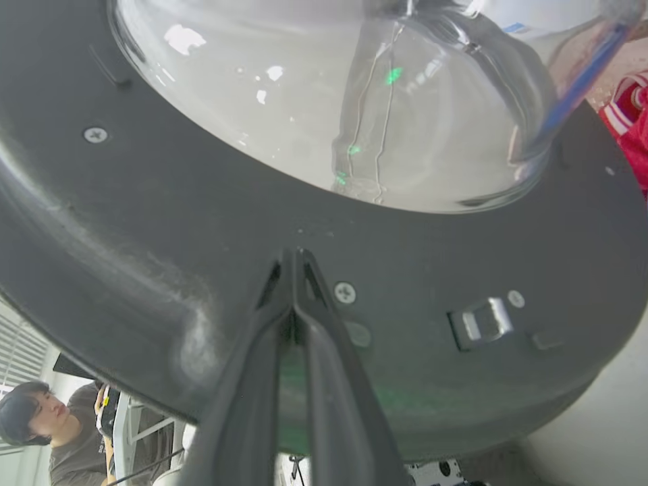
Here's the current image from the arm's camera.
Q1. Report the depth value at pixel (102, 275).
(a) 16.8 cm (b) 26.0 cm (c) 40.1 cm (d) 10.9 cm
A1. (d)

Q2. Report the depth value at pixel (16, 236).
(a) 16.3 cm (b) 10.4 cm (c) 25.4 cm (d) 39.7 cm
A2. (b)

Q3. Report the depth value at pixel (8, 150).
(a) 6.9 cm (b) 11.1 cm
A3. (b)

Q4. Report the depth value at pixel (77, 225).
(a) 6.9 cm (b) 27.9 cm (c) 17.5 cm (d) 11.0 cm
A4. (d)

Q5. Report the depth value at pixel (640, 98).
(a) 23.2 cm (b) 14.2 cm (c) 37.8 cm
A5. (c)

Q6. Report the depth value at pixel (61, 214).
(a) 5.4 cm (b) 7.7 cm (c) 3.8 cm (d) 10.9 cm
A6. (d)

